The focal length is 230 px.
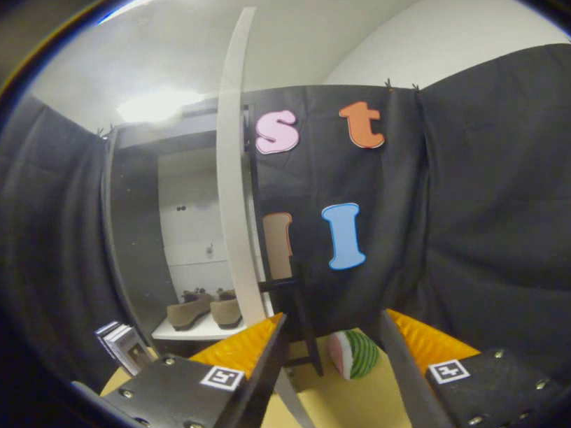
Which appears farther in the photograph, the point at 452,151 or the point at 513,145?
the point at 452,151

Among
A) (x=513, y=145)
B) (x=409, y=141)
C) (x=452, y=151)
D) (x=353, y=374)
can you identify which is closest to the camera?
(x=513, y=145)

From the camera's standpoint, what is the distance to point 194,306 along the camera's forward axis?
1.867 feet

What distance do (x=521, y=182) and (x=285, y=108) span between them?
3.542 feet

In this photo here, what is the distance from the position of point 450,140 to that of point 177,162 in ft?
3.50

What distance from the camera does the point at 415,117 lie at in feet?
2.94

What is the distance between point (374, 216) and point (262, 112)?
0.80 meters

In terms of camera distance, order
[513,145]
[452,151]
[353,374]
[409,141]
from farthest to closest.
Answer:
1. [409,141]
2. [452,151]
3. [353,374]
4. [513,145]

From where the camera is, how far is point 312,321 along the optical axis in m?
1.02

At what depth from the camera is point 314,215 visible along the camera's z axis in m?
1.02

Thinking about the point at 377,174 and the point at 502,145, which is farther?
the point at 377,174

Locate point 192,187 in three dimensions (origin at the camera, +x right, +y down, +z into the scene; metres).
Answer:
(-0.329, -0.106, 0.758)

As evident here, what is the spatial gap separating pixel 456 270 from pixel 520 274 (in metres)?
0.31

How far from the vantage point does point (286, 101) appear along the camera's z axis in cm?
105.8

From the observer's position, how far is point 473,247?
2.030ft

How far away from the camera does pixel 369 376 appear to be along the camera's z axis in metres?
0.56

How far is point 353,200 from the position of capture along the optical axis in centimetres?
98.8

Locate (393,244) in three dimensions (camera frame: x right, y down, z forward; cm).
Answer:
(48.1, 15.6, 93.8)

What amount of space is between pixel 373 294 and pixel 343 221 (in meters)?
0.43

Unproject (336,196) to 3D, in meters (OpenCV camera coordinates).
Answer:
(0.226, -0.093, 1.000)

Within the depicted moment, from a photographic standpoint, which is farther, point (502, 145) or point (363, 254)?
point (363, 254)

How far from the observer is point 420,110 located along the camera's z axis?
34.89 inches

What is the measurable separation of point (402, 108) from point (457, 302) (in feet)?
3.48
